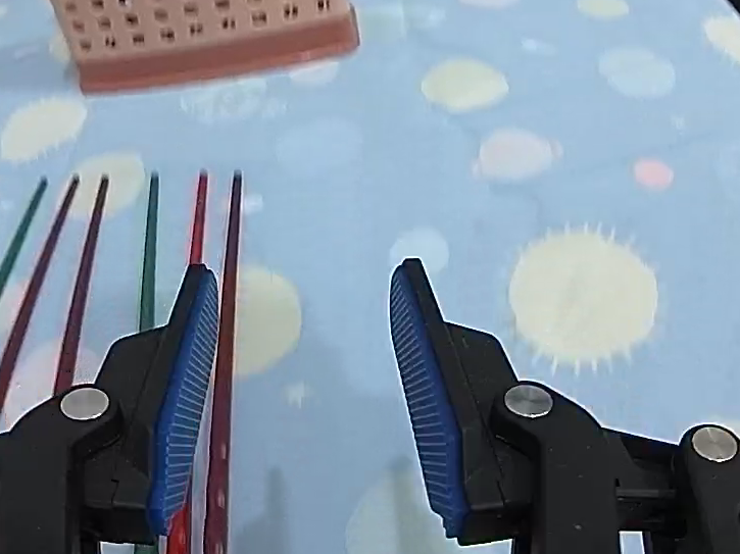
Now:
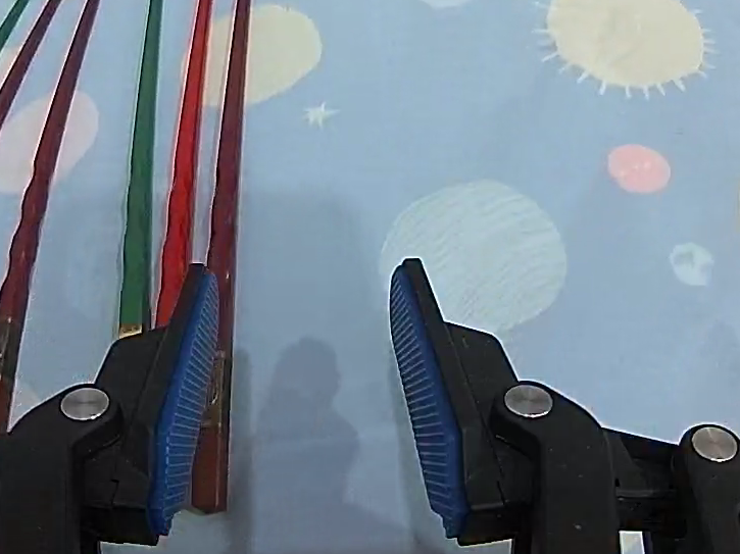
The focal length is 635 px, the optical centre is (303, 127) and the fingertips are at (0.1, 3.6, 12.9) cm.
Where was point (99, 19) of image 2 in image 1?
[97, 263]
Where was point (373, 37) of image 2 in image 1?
[349, 311]
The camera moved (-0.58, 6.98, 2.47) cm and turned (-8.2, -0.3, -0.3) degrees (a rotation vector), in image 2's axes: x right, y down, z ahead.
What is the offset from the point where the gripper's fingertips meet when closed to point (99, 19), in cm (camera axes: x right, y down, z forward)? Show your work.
Match in image 1: (97, 263)
Lens distortion: too large to triangulate
Depth by eye: about 26.4 cm
Right of the camera: about -8.9 cm
Down from the camera: about -4.7 cm
Offset = (right, down, depth) - fingertips = (-8.9, -4.7, 26.4) - (0.1, 3.6, 12.9) = (-9.0, -8.3, 13.5) cm
Would the fingertips close on that exact spot? no
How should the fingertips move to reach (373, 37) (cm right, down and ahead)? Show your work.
Match in image 1: (349, 311)
Lens distortion: small
With the camera's turn undone = (349, 311) rotated by (8.2, 0.3, 0.3) degrees = (350, 216)
Parallax in y = 216 - 37 = 179 px
Pixels from centre = 216 - 127 = 89 px
Depth = (focal length * move down - pixels from centre * move ahead) / parallax = (635 * 6.98 - 89 * 2.47) / 179 = (4432.3 - 219.83) / 179 = 4212.47 / 179 = 23.5 cm
Right of the camera = (x - centre x) * depth / focal length = (373 - 303) * 23.5 / 635 = 2.6 cm
Down from the camera = (y - centre y) * depth / focal length = (37 - 127) * 23.5 / 635 = -3.3 cm
Offset = (right, down, depth) - fingertips = (2.6, -3.3, 23.5) - (0.1, 3.6, 12.9) = (2.5, -6.9, 10.6) cm
Would the fingertips close on that exact spot? no
